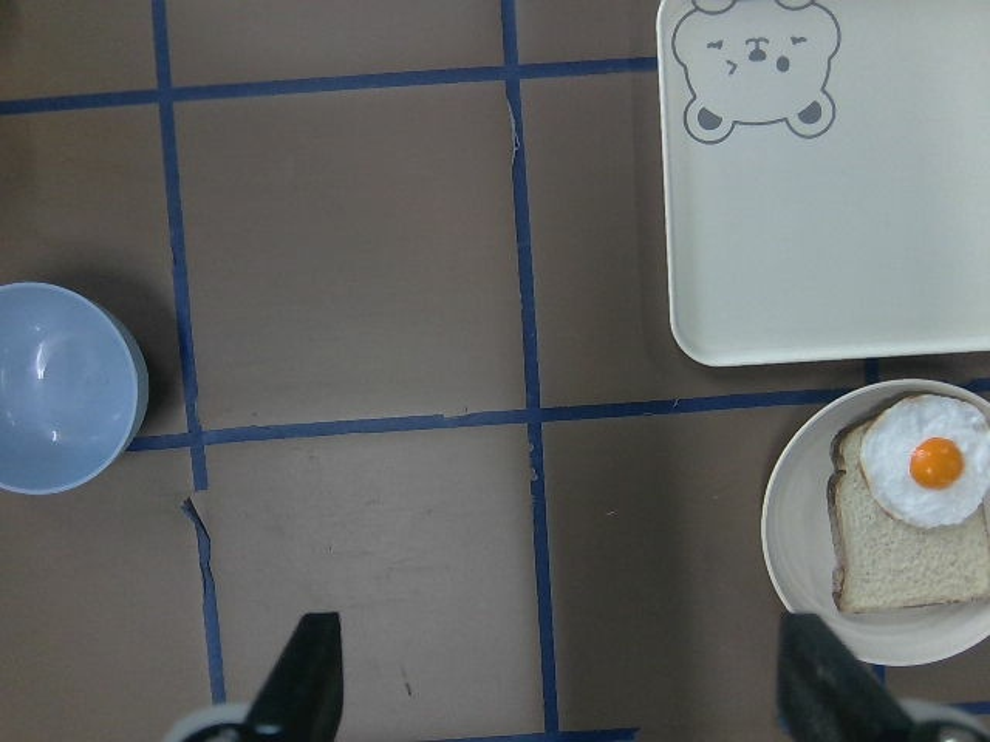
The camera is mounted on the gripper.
Q: To get the fried egg to the bread, which way does it have to go in the frame: down or up? Format: JSON
A: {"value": "down"}
Q: With the gripper fixed, is moving the fried egg to the right what it would take to align them? Format: JSON
A: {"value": false}
Q: As seen in the frame, on which horizontal side of the fingertips is the bread? Format: JSON
A: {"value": "right"}
Q: Would a 15 cm forward shift leave the gripper's fingertips short of the bread? Format: JSON
A: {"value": true}
